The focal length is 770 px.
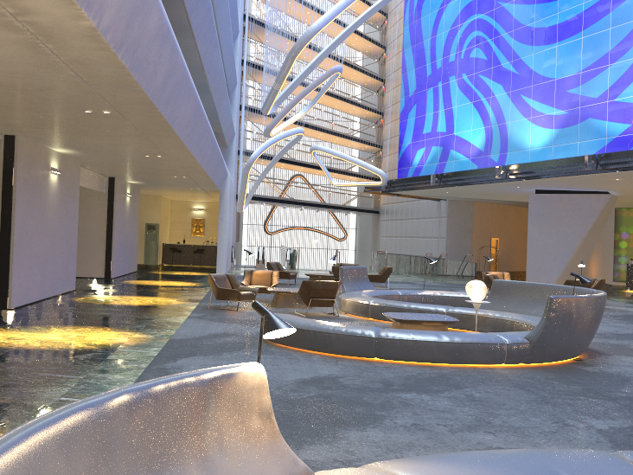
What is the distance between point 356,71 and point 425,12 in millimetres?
17427

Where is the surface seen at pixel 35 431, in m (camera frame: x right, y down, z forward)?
(-0.92, 0.63, 2.46)

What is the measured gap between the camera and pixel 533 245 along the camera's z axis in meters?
33.6

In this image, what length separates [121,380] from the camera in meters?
8.35

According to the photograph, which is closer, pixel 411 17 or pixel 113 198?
pixel 113 198

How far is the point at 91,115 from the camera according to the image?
39.3ft

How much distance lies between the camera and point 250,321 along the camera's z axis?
48.0 feet

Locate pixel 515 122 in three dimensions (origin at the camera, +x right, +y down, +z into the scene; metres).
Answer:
(8.18, -4.74, 32.07)

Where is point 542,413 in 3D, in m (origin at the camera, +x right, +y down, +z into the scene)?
(2.23, 1.74, 7.75)

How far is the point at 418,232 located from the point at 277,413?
4463 cm

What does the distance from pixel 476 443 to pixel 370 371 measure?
10.8 ft

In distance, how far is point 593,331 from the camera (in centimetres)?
1155

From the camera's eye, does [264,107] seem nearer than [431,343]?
No

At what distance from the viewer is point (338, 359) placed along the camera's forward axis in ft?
34.5

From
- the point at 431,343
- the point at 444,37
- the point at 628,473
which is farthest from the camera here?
the point at 444,37

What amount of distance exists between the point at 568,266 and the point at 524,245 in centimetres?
1981

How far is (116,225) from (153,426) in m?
23.4

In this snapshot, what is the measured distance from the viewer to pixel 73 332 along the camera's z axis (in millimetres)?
11966

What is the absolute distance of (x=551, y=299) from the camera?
34.9ft

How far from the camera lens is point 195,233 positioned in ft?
139

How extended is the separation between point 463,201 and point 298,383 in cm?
3905

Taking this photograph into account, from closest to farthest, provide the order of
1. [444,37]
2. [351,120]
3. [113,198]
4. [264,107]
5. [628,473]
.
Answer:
[628,473], [113,198], [264,107], [444,37], [351,120]

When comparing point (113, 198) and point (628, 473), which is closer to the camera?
point (628, 473)
